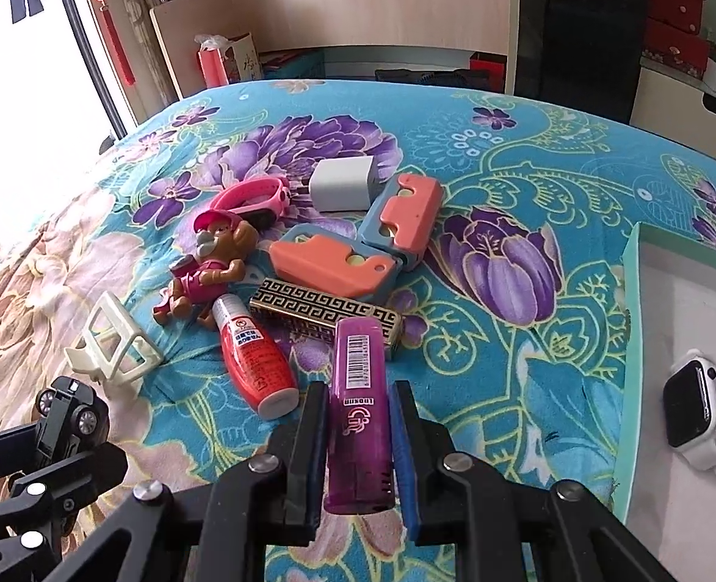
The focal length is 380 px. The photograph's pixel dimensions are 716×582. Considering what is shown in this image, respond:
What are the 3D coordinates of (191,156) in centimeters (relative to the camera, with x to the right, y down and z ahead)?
(-17.5, -14.3, 34.9)

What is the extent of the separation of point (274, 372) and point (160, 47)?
1.57 meters

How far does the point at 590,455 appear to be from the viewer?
0.13 m

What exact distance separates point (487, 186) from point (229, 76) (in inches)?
52.02

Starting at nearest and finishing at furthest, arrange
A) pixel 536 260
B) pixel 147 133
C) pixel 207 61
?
pixel 536 260 → pixel 147 133 → pixel 207 61

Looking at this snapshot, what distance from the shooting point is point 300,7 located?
122.7 cm

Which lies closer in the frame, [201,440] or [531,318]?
[201,440]

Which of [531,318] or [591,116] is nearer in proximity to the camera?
[531,318]

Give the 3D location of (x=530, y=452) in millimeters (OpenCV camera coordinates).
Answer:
(76, 70, 140)

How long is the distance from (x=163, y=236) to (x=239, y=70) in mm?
1259

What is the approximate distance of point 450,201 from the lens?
0.26m

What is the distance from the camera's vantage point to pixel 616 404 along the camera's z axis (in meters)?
0.15

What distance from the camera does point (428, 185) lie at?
23.9cm

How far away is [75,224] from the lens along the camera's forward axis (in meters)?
0.29

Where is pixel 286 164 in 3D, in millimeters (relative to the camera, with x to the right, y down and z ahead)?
(-62, -111, 310)

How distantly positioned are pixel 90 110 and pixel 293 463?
1.91 m

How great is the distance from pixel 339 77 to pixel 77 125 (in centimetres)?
136.1

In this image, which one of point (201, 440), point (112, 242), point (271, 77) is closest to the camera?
point (201, 440)

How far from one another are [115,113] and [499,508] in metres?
1.80

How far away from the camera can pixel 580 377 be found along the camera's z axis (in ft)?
0.52

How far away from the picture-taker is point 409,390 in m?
0.11

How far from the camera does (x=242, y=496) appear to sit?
6.7 cm

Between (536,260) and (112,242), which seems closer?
(536,260)
